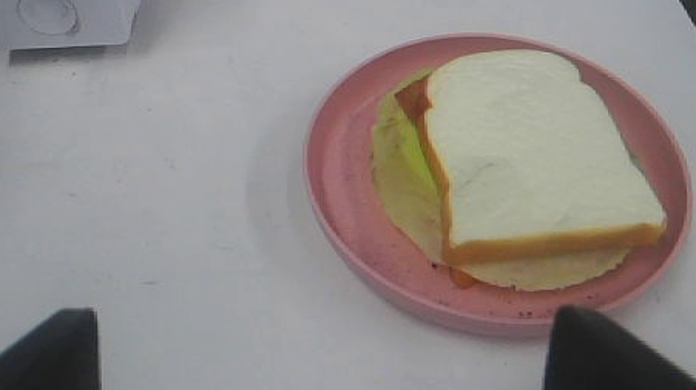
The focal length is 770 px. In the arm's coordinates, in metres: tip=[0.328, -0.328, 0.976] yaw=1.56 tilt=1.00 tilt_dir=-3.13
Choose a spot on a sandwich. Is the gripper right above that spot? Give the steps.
Sandwich: at (506, 173)
Where the gripper would land: below the picture
Offset right in the picture ≈ 0.095 m
Offset up in the picture ≈ 0.187 m
Picture right, in the arm's axes = (cos(yaw), sin(yaw)) = (cos(1.56), sin(1.56)) = (0.011, 1.000)
Picture up, in the arm's axes = (-sin(yaw), cos(yaw)) = (-1.000, 0.011)
Move = offset right × picture right + offset up × picture up = 0.095 × (0.011, 1.000) + 0.187 × (-1.000, 0.011) = (-0.186, 0.097) m
New position = tip + move = (0.328, -0.328) + (-0.186, 0.097) = (0.142, -0.231) m
Distance to move = √((-0.186)² + 0.097²) = 0.210 m
Lined up (within 0.02 m)? 0.210 ≥ 0.02, so no
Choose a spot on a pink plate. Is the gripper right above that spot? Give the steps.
Pink plate: at (374, 247)
Where the gripper would land: below the picture
Offset right in the picture ≈ 0.027 m
Offset up in the picture ≈ 0.168 m
Picture right, in the arm's axes = (cos(yaw), sin(yaw)) = (cos(1.56), sin(1.56)) = (0.011, 1.000)
Picture up, in the arm's axes = (-sin(yaw), cos(yaw)) = (-1.000, 0.011)
Move = offset right × picture right + offset up × picture up = 0.027 × (0.011, 1.000) + 0.168 × (-1.000, 0.011) = (-0.168, 0.029) m
New position = tip + move = (0.328, -0.328) + (-0.168, 0.029) = (0.160, -0.299) m
Distance to move = √((-0.168)² + 0.029²) = 0.170 m
Lined up (within 0.02 m)? 0.170 ≥ 0.02, so no
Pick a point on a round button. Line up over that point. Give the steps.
Round button: at (43, 11)
Where the gripper would land: below the picture
Offset right in the picture ≈ -0.177 m
Offset up in the picture ≈ 0.324 m
Picture right, in the arm's axes = (cos(yaw), sin(yaw)) = (cos(1.56), sin(1.56)) = (0.011, 1.000)
Picture up, in the arm's axes = (-sin(yaw), cos(yaw)) = (-1.000, 0.011)
Move = offset right × picture right + offset up × picture up = -0.177 × (0.011, 1.000) + 0.324 × (-1.000, 0.011) = (-0.326, -0.173) m
New position = tip + move = (0.328, -0.328) + (-0.326, -0.173) = (0.002, -0.501) m
Distance to move = √((-0.326)² + (-0.173)²) = 0.369 m
Lined up before the move (within 0.02 m)? 0.369 ≥ 0.02, so no
